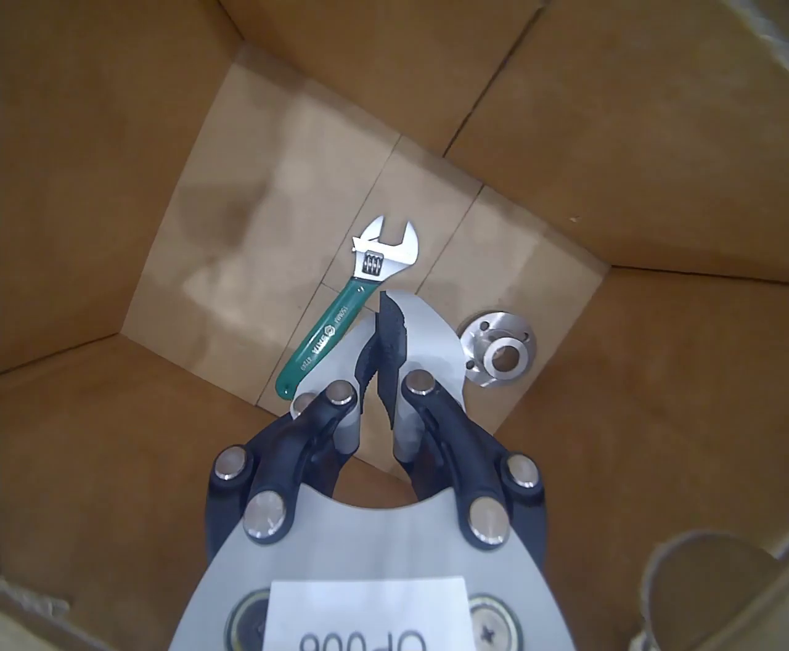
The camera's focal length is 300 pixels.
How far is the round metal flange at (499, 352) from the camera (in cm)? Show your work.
Physical size ≈ 4.9 cm
Opposite edges: (493, 311), (505, 383)
Size in the image = sqrt((505 - 493)^2 + (383 - 311)^2) = 73 px
Depth = focal length * physical size / size in the image = 300 * 4.9 / 73 = 20.1 cm
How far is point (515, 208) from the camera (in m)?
0.19
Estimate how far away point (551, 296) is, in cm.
20.0
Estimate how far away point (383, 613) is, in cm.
4.3
